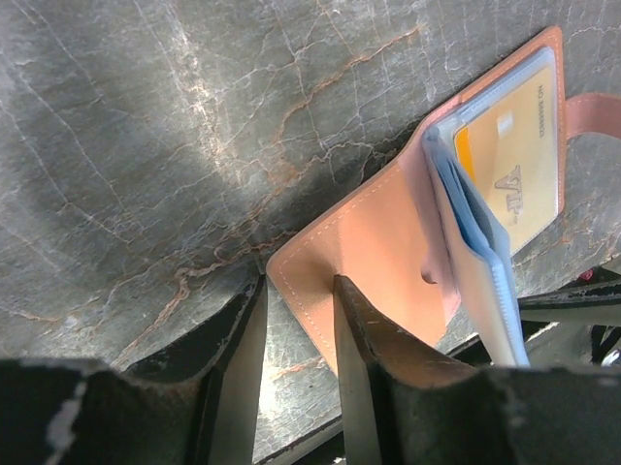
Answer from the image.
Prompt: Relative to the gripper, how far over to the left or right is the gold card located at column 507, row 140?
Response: 88 millimeters right

